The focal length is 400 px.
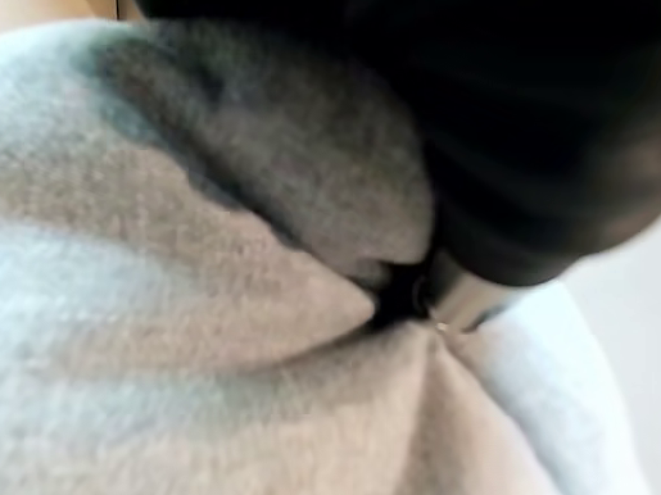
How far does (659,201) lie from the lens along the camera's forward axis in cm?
4.8

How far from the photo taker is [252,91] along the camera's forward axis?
0.209 ft

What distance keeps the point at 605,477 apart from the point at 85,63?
0.126 m

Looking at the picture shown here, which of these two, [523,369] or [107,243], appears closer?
[107,243]

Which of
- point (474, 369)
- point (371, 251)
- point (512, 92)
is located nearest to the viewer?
point (512, 92)

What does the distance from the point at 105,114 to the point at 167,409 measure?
4.6cm

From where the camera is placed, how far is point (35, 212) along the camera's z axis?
6.1 cm

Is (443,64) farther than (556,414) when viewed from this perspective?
No

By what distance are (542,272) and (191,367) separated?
5.7 cm

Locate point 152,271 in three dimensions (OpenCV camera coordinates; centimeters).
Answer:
(-2.7, 0.4, 6.5)

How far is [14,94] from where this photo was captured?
63mm

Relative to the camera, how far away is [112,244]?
64 mm

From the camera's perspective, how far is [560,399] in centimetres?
8.7

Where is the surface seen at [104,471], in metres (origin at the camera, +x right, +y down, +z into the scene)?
(-0.030, 0.030, 0.056)

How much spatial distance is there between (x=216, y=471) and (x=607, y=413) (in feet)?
0.278

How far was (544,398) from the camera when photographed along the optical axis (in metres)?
0.087

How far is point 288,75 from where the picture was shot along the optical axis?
0.063 meters

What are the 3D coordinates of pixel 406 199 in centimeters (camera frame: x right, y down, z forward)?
(1.2, -0.8, 6.2)

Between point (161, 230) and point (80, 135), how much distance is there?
1.8 centimetres

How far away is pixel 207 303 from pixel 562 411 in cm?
7.9

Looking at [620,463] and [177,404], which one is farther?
[620,463]

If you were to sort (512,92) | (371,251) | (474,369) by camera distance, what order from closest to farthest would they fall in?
(512,92), (371,251), (474,369)

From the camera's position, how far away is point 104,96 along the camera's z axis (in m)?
0.066
